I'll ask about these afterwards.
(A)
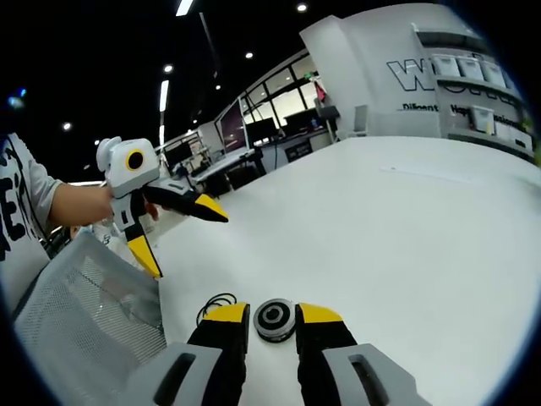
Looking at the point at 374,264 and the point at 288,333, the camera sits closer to the point at 288,333.
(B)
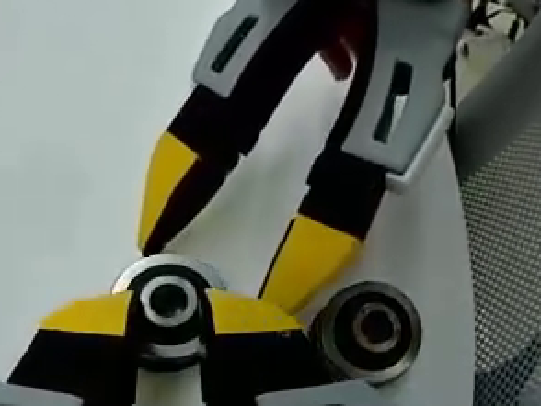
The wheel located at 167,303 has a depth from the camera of 0.131 metres.
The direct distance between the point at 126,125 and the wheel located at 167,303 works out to 0.116 metres.
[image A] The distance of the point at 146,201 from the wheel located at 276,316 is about 0.249 metres.
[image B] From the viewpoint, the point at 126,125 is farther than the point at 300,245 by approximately 0.081 metres.
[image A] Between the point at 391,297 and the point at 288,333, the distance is 0.105 metres.
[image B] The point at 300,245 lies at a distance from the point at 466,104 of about 0.195 metres.
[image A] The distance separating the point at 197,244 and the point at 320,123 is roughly 2.464 metres.
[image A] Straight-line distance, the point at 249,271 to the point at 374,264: 0.168 metres.
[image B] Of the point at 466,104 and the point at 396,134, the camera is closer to the point at 396,134.
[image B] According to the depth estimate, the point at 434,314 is 0.164 metres from the camera.
